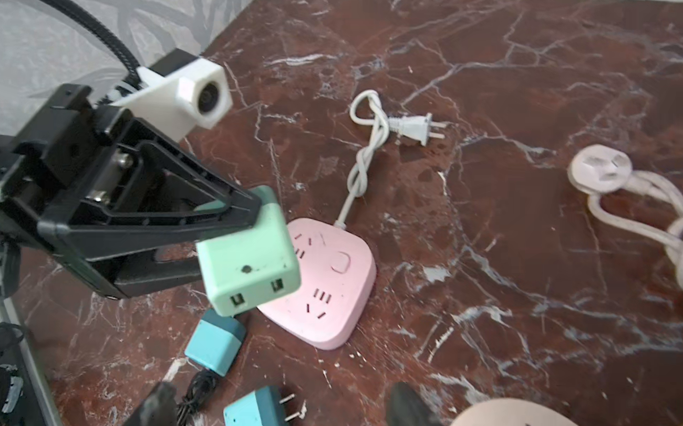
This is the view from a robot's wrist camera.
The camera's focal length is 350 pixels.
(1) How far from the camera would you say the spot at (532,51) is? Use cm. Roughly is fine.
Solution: 44 centimetres
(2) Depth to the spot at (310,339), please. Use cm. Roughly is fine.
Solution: 30 centimetres
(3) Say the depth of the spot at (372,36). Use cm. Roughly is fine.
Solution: 52 centimetres
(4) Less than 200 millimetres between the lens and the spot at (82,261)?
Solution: yes
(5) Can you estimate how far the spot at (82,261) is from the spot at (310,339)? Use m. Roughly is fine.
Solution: 0.20 metres
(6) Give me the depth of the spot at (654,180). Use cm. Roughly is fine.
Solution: 31 centimetres
